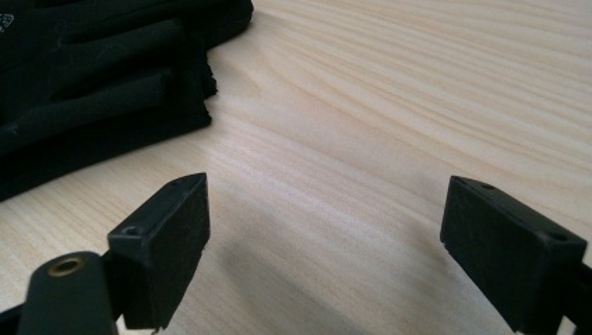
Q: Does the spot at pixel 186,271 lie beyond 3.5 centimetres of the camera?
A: Yes
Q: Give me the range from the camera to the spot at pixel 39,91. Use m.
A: 0.131 metres
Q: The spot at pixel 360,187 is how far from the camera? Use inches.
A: 4.8 inches
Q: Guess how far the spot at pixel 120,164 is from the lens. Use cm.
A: 13.1 centimetres
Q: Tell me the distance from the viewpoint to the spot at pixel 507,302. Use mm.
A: 68 millimetres
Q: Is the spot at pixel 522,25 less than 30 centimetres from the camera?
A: Yes
